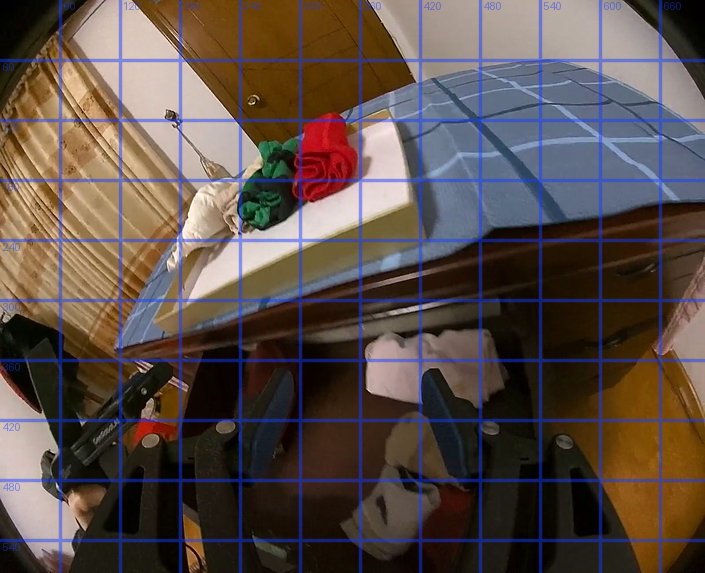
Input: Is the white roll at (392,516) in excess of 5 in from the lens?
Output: yes
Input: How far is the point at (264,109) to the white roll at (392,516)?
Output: about 61.3 in
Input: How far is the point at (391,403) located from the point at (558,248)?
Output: about 8.6 in
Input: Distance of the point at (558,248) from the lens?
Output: about 4.7 in
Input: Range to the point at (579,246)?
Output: about 4.4 in
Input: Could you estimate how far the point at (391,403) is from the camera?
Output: about 10.7 in
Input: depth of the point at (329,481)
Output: about 9.7 in
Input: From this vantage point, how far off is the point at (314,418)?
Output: about 12.1 in
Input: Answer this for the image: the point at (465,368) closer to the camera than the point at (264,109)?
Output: yes
